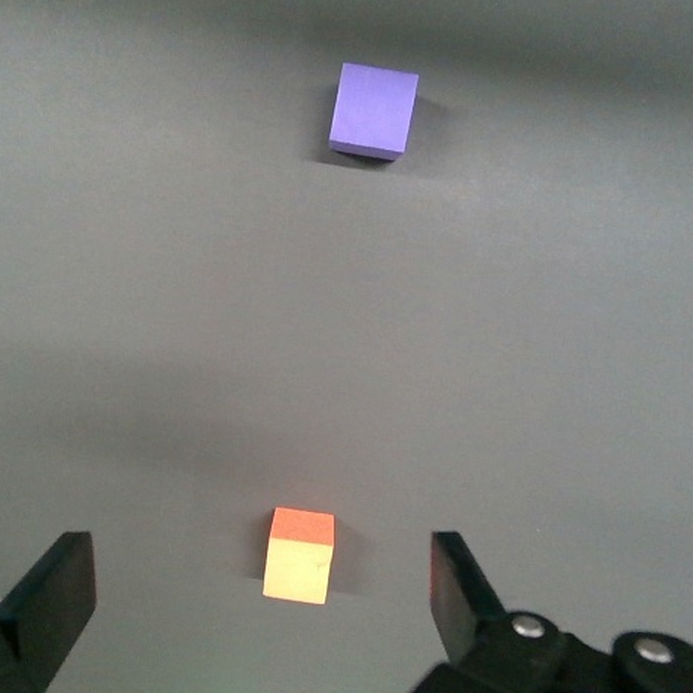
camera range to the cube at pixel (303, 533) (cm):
55.2
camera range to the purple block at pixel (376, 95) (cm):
46.3
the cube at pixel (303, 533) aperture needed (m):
0.061
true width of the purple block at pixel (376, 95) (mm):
60
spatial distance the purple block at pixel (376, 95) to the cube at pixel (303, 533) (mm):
397
